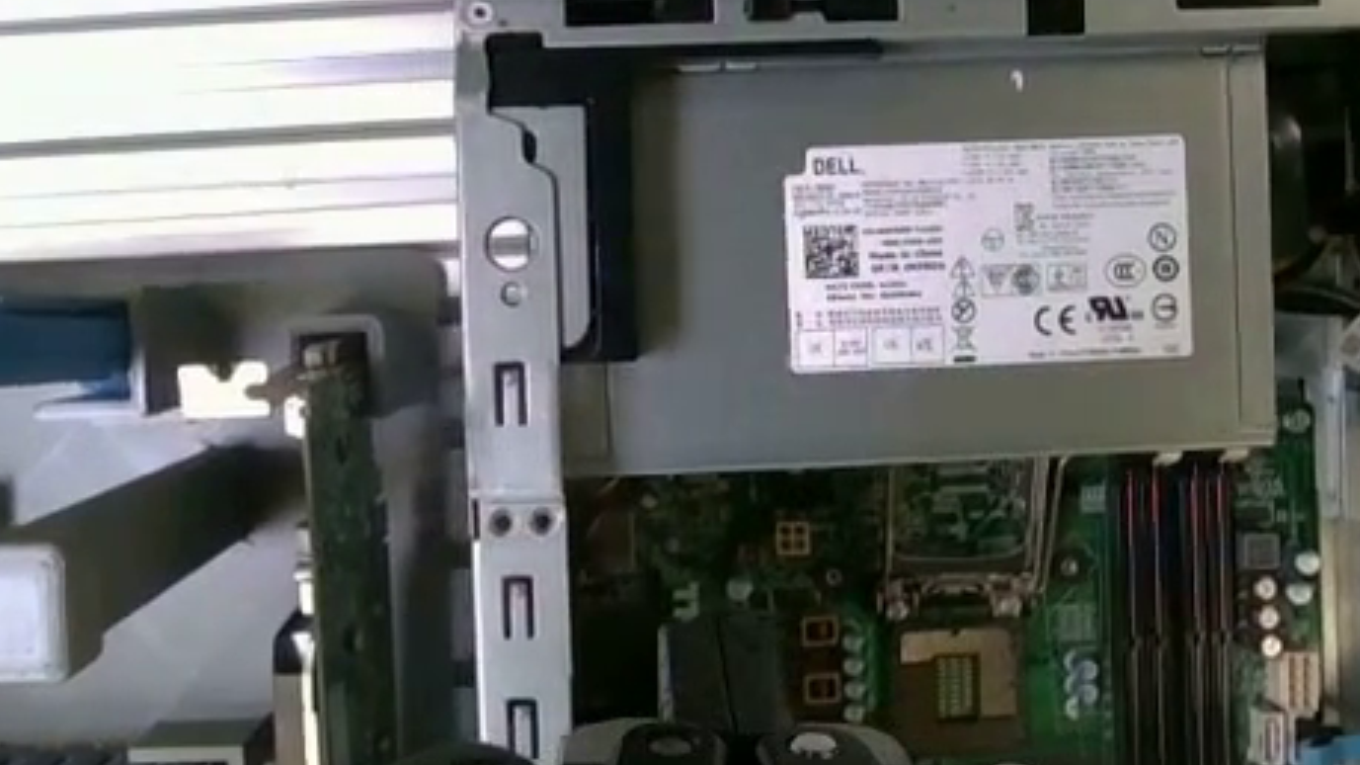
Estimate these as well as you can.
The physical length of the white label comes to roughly 3.0 inches.
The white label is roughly 1.7 inches across.
